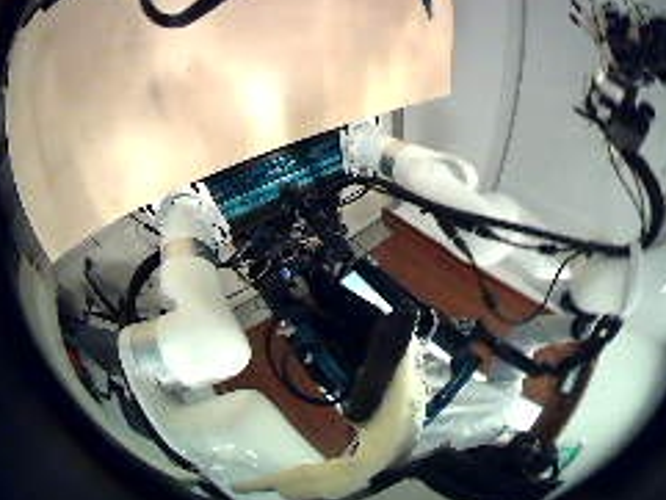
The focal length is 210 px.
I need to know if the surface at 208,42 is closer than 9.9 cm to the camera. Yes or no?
no
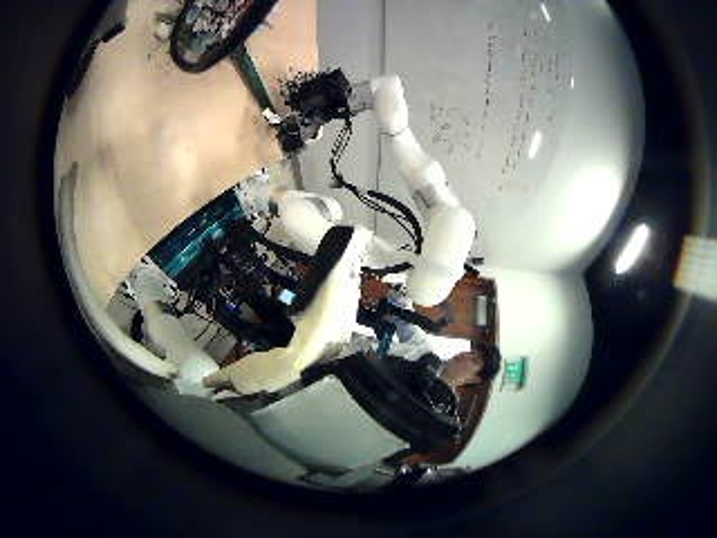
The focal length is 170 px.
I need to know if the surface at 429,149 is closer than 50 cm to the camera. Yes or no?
no
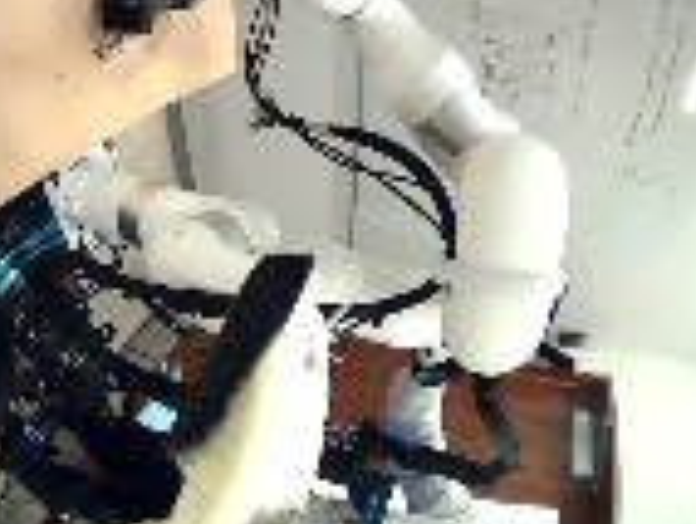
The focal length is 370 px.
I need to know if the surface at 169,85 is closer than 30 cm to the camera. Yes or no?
no
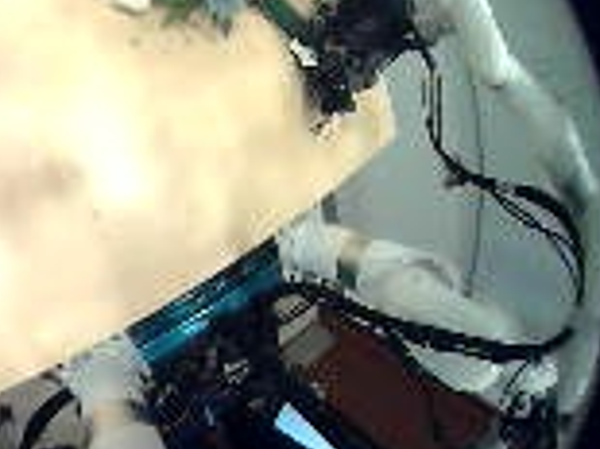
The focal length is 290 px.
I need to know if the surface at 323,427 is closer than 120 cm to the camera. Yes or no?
yes
